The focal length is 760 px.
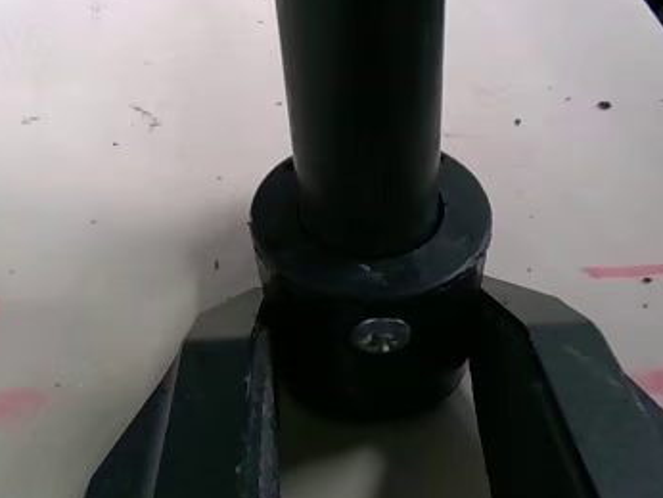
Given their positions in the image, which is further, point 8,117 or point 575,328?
point 8,117

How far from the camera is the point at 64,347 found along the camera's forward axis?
0.107 m

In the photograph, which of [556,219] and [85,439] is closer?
[85,439]

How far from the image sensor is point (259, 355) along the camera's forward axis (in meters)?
0.080

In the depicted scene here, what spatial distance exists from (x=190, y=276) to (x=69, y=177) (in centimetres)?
3.3

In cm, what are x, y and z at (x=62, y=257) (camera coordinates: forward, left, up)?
(11.8, 4.3, -0.1)

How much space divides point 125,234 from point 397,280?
5.6 centimetres

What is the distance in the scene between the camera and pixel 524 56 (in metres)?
0.155

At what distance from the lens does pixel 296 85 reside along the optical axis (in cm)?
7.5

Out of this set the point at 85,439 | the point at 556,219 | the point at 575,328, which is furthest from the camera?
the point at 556,219

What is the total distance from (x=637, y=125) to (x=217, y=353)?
3.94 inches

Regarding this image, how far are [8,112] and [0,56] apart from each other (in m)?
0.019

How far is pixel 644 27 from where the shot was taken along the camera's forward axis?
6.39 inches

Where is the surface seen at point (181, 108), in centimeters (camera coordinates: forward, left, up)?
(14.2, 2.9, 2.7)

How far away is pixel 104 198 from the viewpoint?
126 millimetres

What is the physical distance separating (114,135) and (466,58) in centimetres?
7.2

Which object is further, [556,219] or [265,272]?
[556,219]

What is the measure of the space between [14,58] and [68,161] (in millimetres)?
36

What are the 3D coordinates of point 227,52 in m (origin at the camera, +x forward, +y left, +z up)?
(0.153, 0.021, 0.040)

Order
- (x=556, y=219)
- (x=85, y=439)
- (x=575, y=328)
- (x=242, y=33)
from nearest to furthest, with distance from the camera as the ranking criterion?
(x=575, y=328)
(x=85, y=439)
(x=556, y=219)
(x=242, y=33)

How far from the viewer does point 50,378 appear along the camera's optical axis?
0.104 m

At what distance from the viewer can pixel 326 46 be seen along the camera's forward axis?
0.069 meters

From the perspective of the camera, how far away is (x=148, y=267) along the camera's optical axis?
116 millimetres
